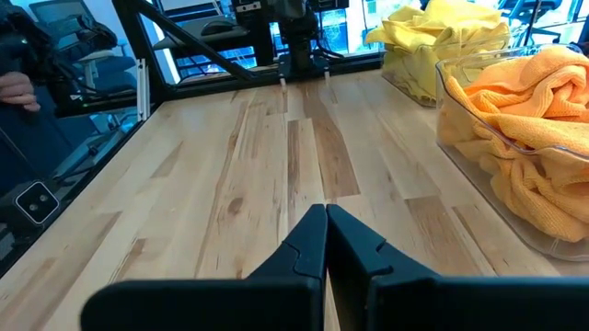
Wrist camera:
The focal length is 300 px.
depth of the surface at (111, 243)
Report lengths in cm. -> 34.9 cm.
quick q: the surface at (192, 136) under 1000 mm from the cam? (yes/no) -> Yes.
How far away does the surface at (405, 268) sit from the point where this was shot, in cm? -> Maybe 6.2 cm.
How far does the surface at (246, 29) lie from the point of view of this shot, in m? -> Estimated at 1.134 m.
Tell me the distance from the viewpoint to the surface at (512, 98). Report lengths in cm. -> 31.4 cm.
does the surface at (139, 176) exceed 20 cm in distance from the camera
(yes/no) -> Yes.
